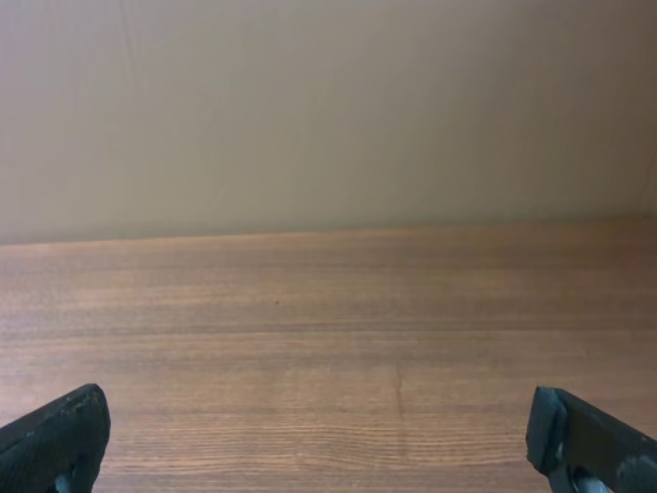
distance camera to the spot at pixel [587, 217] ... 63.7 centimeters.
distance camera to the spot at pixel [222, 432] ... 31.8 centimeters.
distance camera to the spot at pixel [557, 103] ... 57.3 centimeters.
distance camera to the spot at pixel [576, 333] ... 40.3 centimeters.
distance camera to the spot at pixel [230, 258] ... 56.3 centimeters.
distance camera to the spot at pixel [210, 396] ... 35.0 centimeters.
